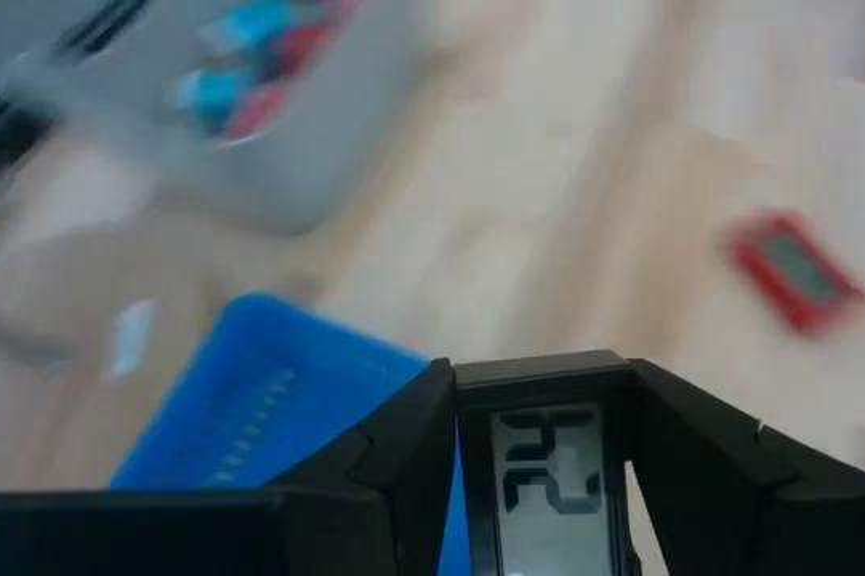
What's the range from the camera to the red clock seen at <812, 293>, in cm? about 25.6 cm
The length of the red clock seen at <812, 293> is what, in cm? about 6.3 cm
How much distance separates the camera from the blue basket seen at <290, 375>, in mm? about 247 mm
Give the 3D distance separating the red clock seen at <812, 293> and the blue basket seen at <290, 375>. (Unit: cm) about 25.8 cm
